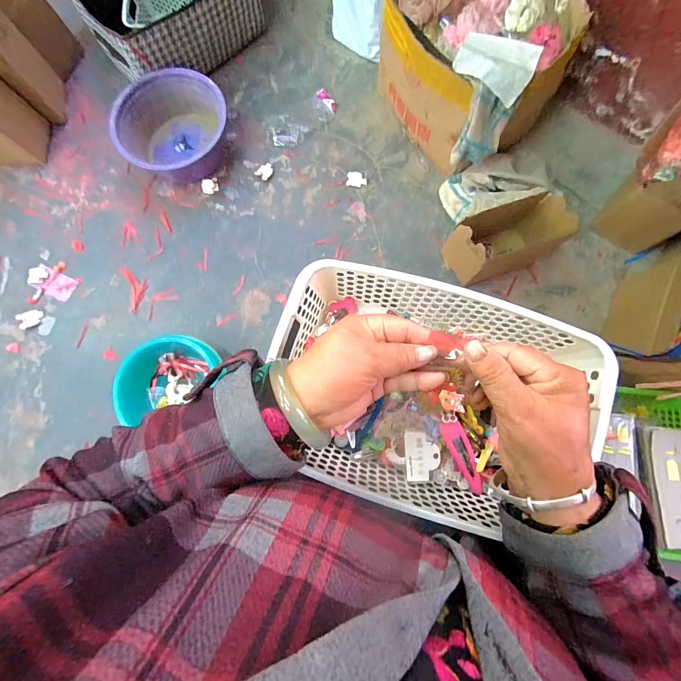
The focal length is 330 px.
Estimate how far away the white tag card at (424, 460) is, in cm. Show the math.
Edges: (421, 432), (421, 483)
Actual size ≈ 5.2 cm
Size in the image = 483 − 432 = 51 px
Depth = focal length × actual size ÷ size in the image = 330 × 5.2 ÷ 51 = 33.6 cm
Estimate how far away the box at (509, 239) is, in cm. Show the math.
Edges: (443, 262), (577, 216)
Actual size ≈ 32.6 cm
Size in the image = √((577 − 443)² + (262 − 216)²) = 142 px
Depth = focal length × actual size ÷ size in the image = 330 × 32.6 ÷ 142 = 75.8 cm
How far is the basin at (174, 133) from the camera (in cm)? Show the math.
Edges: (109, 125), (226, 125)
Actual size ≈ 31.3 cm
Size in the image = 226 − 109 = 117 px
Depth = focal length × actual size ÷ size in the image = 330 × 31.3 ÷ 117 = 88.3 cm
